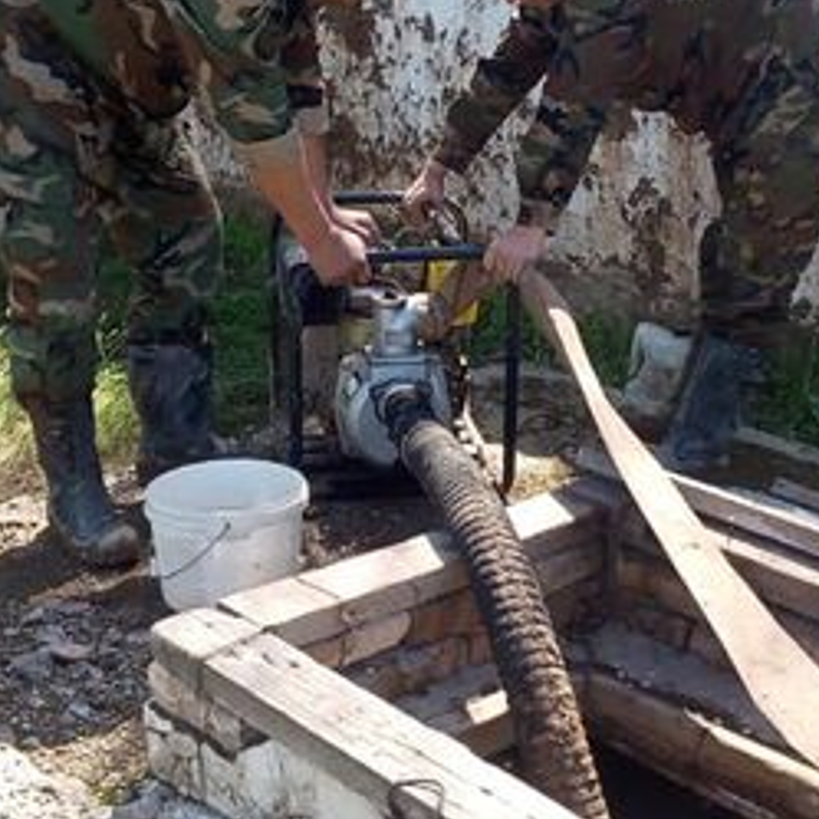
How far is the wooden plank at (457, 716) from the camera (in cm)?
340.4
